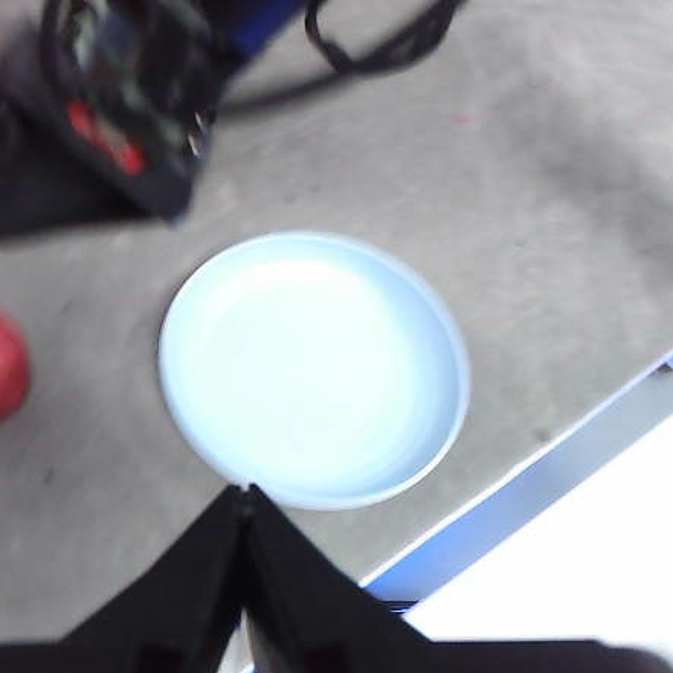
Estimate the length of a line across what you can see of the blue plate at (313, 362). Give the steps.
Physical span: about 19.7 cm
Edge pixels: (170, 310), (458, 429)
Span in pixels = sqrt((458 - 170)^2 + (429 - 310)^2) = 312 px
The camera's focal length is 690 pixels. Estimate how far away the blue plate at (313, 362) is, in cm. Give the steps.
Distance = focal length * physical span / span in pixels = 690 * 19.7 / 312 = 43.6 cm
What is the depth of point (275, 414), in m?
0.440
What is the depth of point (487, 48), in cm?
63.3
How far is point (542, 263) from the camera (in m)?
0.527
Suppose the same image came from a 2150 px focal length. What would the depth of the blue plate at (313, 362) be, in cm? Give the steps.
Distance = focal length * physical span / span in pixels = 2150 * 19.7 / 312 = 135.8 cm
